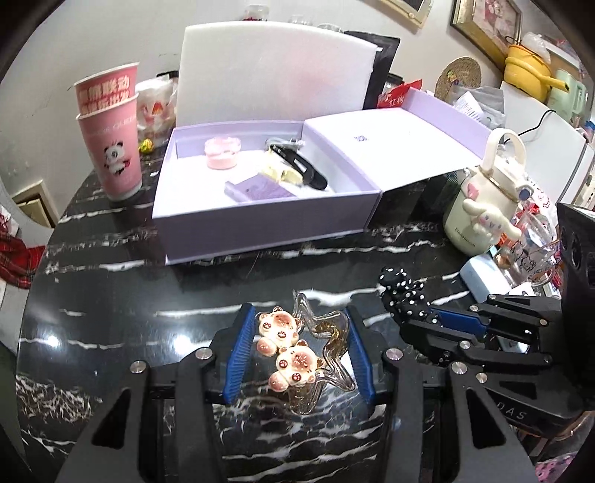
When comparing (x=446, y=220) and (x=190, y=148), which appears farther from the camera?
(x=190, y=148)

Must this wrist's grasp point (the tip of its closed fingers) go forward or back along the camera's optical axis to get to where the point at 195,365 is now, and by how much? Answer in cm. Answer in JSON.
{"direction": "back", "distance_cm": 6.3}

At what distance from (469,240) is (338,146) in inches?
8.90

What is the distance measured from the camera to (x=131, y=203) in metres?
0.238

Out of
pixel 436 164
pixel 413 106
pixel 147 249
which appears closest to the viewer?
pixel 147 249

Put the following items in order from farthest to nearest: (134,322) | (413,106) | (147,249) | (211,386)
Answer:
1. (413,106)
2. (147,249)
3. (134,322)
4. (211,386)

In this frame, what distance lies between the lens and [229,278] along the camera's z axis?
19.6 centimetres

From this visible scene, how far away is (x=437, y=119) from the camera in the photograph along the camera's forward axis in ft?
1.009

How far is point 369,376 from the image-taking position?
0.068 meters

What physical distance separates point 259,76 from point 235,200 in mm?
236

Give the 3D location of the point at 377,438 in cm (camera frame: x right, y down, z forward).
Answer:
(6.0, 14.0, 11.9)

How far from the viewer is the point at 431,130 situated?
0.305 m

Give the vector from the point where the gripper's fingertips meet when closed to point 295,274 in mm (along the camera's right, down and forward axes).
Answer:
(-1, -14, 80)

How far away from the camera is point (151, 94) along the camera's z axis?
265mm

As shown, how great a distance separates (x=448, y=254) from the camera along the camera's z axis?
0.272 meters

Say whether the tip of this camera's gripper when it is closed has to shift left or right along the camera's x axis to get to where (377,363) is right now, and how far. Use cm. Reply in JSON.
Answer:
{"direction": "right", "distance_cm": 2.9}

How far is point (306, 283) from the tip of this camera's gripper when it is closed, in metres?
0.076

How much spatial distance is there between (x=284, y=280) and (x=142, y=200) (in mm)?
215

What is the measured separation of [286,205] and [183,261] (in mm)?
110

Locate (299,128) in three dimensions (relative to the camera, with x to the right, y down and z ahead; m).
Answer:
(0.005, -0.214, 0.356)

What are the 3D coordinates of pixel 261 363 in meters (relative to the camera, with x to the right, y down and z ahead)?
(-0.025, 0.082, 0.152)

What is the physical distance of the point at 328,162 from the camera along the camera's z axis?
1.006 feet

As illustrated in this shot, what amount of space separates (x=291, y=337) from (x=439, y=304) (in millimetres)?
204

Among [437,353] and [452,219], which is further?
[452,219]

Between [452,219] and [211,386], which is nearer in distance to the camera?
[211,386]

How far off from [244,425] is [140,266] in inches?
6.63

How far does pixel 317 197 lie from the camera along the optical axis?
0.199m
